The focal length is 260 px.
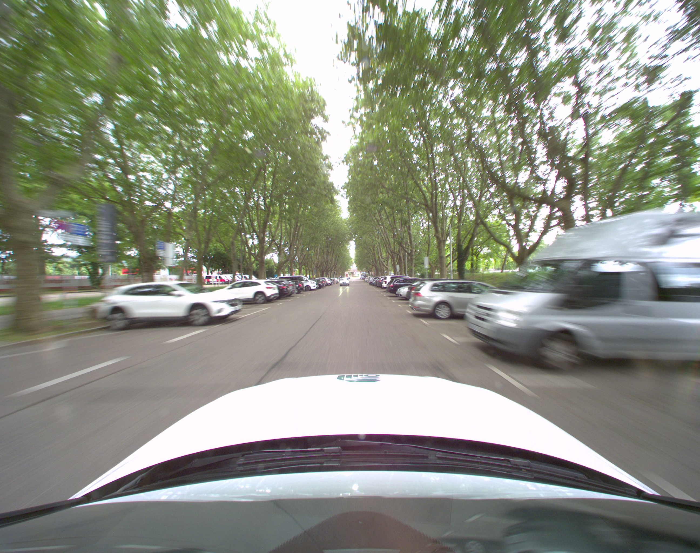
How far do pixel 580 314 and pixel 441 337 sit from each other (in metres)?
2.77

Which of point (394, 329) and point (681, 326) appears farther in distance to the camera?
point (394, 329)

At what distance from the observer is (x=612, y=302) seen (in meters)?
4.24

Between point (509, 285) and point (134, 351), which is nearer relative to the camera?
point (509, 285)

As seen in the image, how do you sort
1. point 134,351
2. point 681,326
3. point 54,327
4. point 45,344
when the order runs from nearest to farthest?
1. point 681,326
2. point 134,351
3. point 45,344
4. point 54,327

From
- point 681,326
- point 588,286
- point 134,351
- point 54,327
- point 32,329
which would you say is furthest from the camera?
point 54,327

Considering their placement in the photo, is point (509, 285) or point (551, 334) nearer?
point (551, 334)

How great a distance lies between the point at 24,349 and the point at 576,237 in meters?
13.1

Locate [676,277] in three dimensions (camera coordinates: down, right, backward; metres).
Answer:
(0.05, 5.14, -4.19)

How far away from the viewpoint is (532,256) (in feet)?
18.6

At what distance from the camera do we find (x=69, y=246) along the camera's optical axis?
8.99 metres

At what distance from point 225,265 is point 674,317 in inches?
3318

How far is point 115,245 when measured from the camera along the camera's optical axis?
41.3 ft

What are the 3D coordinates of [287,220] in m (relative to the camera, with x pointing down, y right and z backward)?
(-5.15, -6.40, -24.92)

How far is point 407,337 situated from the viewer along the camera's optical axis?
251 inches

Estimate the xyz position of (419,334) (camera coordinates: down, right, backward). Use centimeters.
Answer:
(151, 165, -668)

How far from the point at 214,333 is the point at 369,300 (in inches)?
424

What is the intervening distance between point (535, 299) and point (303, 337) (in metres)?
5.05

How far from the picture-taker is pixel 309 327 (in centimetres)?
804

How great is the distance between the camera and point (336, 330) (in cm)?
742

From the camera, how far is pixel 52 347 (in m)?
6.88

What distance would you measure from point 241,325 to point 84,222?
6877 millimetres

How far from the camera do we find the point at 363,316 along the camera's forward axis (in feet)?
33.2
